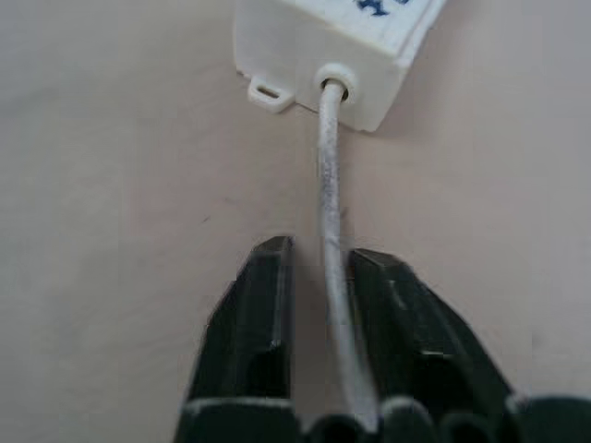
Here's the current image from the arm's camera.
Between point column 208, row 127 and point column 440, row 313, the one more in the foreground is point column 440, row 313.
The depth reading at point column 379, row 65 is ten centimetres.
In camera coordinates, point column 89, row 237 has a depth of ten centimetres.
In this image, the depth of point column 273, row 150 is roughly twelve centimetres.
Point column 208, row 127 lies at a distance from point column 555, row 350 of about twelve centimetres.
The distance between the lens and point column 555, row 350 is ten centimetres.
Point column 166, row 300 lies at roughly ten centimetres from the camera.
